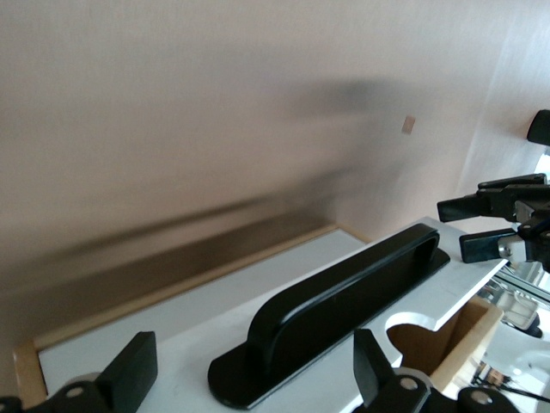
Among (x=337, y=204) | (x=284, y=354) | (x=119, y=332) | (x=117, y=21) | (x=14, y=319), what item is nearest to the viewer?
(x=284, y=354)

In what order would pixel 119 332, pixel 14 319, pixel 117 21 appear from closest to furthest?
pixel 117 21, pixel 14 319, pixel 119 332

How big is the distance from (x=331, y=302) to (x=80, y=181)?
18.6cm

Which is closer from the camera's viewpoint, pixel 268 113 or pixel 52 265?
pixel 52 265

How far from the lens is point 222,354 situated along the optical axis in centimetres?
19.5

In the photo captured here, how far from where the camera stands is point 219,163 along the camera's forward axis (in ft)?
0.957

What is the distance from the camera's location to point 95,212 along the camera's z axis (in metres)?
0.236

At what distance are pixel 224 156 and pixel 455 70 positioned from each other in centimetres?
43.6

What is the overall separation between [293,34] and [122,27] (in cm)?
14.7

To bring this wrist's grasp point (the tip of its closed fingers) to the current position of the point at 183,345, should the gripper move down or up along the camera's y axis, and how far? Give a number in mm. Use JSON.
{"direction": "down", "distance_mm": 19}

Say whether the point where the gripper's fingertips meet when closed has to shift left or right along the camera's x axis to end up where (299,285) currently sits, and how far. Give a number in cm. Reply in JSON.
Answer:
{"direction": "right", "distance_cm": 2.3}

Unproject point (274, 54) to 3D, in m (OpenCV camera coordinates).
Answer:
(-0.003, -0.135, 0.288)

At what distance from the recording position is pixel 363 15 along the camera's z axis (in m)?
0.341

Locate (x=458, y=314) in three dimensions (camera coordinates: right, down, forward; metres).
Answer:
(0.175, 0.101, 0.321)

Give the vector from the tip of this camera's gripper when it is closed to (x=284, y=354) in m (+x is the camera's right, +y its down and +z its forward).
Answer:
(0.014, 0.017, 0.018)

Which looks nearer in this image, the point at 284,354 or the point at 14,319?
the point at 284,354

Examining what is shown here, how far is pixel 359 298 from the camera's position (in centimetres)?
22.8

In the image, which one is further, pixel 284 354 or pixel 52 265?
pixel 52 265

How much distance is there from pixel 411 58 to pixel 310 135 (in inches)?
7.63

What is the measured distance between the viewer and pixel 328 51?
32.8 centimetres

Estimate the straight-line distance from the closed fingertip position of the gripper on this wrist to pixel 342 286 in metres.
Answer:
0.062

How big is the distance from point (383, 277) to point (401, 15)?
31.2cm

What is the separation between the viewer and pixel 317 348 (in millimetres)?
191

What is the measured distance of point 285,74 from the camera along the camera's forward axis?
0.998 ft

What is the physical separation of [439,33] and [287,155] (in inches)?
11.79

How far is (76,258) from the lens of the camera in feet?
0.786

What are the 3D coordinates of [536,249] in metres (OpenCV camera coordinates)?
(0.227, 0.035, 0.290)
